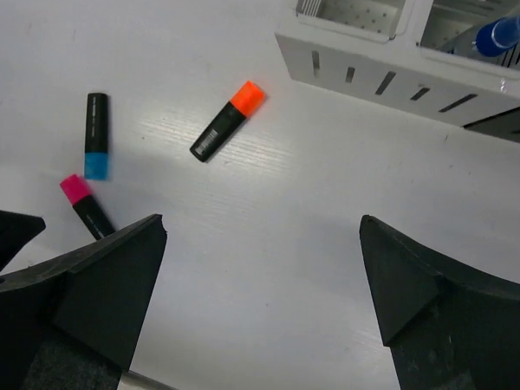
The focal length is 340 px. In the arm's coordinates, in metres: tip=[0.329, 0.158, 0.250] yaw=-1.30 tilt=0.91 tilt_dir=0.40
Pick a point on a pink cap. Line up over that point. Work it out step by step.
Pink cap: at (74, 186)
Where the gripper would land: (305, 202)
Error right in the image ≈ -0.275 m
Error up in the image ≈ 0.016 m
Image right, in the arm's axes = (cos(yaw), sin(yaw)) = (cos(-1.30), sin(-1.30)) = (0.267, -0.964)
Image up, in the arm's axes = (-sin(yaw), cos(yaw)) = (0.964, 0.267)
Move = error right × image right + error up × image up = -0.275 × (0.267, -0.964) + 0.016 × (0.964, 0.267) = (-0.058, 0.269) m
New position = tip + move = (0.329, 0.158) + (-0.058, 0.269) = (0.271, 0.427) m
Distance to move = √((-0.058)² + 0.269²) = 0.275 m
Lined up already (within 0.02 m)? 0.275 ≥ 0.02, so no
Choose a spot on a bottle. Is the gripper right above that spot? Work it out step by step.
Bottle: at (481, 42)
Where the gripper would land: (305, 202)
Error right in the image ≈ 0.133 m
Error up in the image ≈ 0.118 m
Image right, in the arm's axes = (cos(yaw), sin(yaw)) = (cos(-1.30), sin(-1.30)) = (0.267, -0.964)
Image up, in the arm's axes = (-sin(yaw), cos(yaw)) = (0.964, 0.267)
Move = error right × image right + error up × image up = 0.133 × (0.267, -0.964) + 0.118 × (0.964, 0.267) = (0.149, -0.097) m
New position = tip + move = (0.329, 0.158) + (0.149, -0.097) = (0.478, 0.061) m
Distance to move = √(0.149² + (-0.097)²) = 0.178 m
Lined up (within 0.02 m)? 0.178 ≥ 0.02, so no
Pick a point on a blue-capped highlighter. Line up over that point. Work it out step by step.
Blue-capped highlighter: at (96, 158)
Where the gripper would land: (305, 202)
Error right in the image ≈ -0.245 m
Error up in the image ≈ 0.050 m
Image right, in the arm's axes = (cos(yaw), sin(yaw)) = (cos(-1.30), sin(-1.30)) = (0.267, -0.964)
Image up, in the arm's axes = (-sin(yaw), cos(yaw)) = (0.964, 0.267)
Move = error right × image right + error up × image up = -0.245 × (0.267, -0.964) + 0.050 × (0.964, 0.267) = (-0.017, 0.250) m
New position = tip + move = (0.329, 0.158) + (-0.017, 0.250) = (0.312, 0.408) m
Distance to move = √((-0.017)² + 0.250²) = 0.251 m
Lined up already (within 0.02 m)? 0.251 ≥ 0.02, so no
